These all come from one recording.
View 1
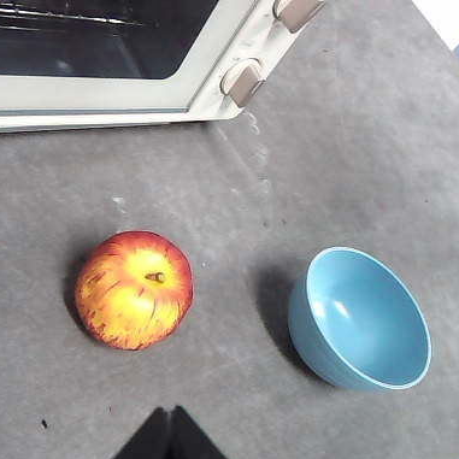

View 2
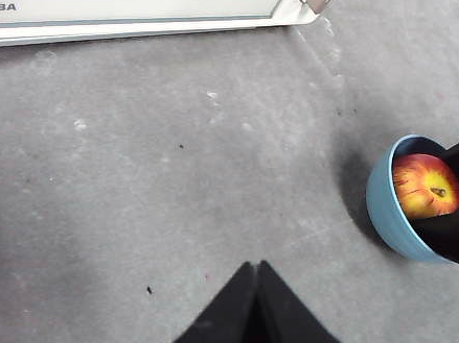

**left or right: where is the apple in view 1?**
left

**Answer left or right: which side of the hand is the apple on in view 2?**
right

